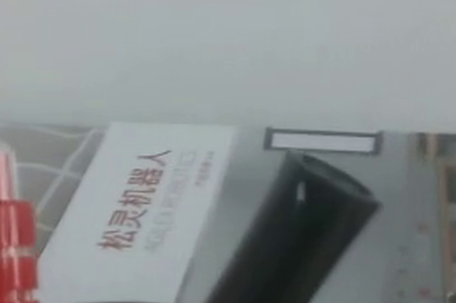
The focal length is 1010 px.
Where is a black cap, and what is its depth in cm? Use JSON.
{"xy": [314, 211], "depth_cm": 15.4}
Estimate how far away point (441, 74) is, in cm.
41.9
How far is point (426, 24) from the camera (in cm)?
40.9
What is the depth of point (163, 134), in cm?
41.0
